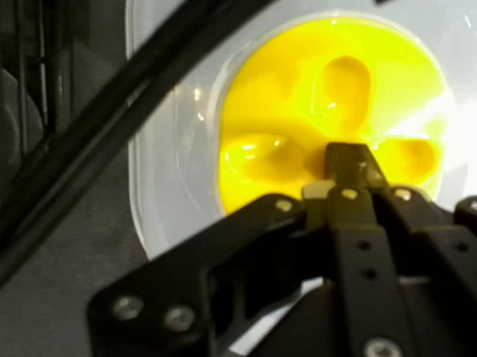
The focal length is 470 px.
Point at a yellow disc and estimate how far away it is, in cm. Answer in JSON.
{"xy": [341, 81], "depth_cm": 17.1}
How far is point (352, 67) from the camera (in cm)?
16.8
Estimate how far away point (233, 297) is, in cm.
10.1
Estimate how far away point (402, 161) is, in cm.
17.9
